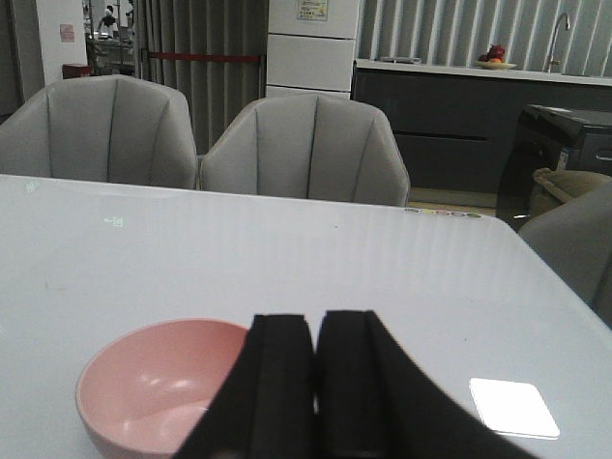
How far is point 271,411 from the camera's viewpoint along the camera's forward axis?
0.083m

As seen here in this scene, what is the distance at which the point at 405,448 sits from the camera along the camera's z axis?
0.074m

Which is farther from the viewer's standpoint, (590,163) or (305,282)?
(590,163)

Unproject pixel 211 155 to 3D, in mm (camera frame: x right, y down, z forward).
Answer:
(-217, -171, 1088)

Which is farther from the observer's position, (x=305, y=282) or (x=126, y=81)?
(x=126, y=81)

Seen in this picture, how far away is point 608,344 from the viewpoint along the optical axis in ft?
1.674

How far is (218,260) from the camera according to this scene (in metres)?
0.630

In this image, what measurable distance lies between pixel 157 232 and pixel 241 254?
0.144 m

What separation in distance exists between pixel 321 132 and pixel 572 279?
0.636 meters

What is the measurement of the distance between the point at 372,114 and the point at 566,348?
0.765m

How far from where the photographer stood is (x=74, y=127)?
1.154m

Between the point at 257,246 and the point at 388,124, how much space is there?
0.595 m

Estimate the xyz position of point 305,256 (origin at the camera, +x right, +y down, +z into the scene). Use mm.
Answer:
(-1, 37, 658)

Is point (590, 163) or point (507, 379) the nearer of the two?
point (507, 379)

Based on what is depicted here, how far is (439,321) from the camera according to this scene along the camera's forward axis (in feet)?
1.730

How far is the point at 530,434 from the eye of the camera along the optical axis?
0.381 meters

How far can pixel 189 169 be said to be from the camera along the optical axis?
1073 mm
